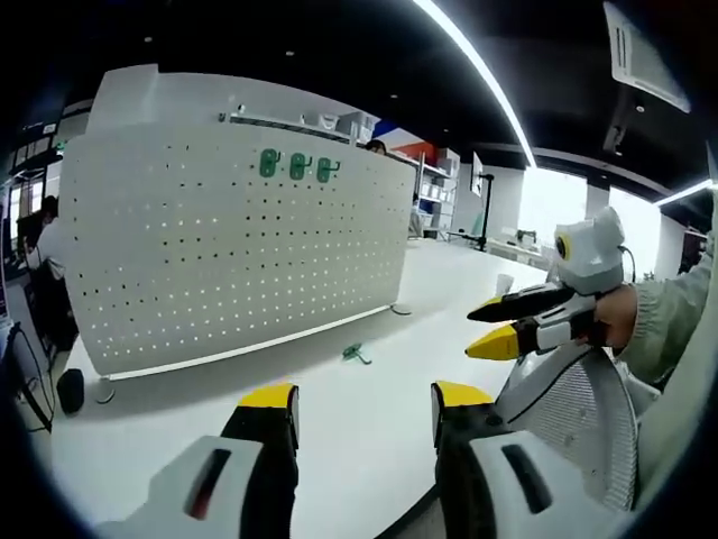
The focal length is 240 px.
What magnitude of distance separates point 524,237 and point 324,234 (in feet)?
13.063

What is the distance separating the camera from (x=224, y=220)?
290 mm

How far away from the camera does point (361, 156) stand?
1.376 feet

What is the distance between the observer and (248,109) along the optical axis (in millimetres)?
2071

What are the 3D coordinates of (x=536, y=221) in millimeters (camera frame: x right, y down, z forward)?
(4052, -1220, 4350)

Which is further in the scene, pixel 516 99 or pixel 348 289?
pixel 516 99

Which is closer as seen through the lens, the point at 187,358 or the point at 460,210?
the point at 187,358

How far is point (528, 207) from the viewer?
444.5 centimetres

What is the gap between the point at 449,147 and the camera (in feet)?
15.365

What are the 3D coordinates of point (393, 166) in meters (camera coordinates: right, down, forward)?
(0.067, -0.238, 0.487)

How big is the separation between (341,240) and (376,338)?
0.683 ft

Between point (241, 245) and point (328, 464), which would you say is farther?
point (241, 245)

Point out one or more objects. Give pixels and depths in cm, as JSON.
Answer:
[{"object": "upright white pegboard plate", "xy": [224, 248], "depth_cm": 30.2}, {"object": "small green hook", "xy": [356, 354], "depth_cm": 41.1}, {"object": "white table", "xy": [369, 438], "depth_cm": 24.3}]

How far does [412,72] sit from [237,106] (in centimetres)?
212.0

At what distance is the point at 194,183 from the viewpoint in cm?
24.1

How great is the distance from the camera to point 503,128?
327.5 centimetres

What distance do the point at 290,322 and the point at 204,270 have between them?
7.43 inches

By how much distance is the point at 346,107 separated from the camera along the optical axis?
2.954 m
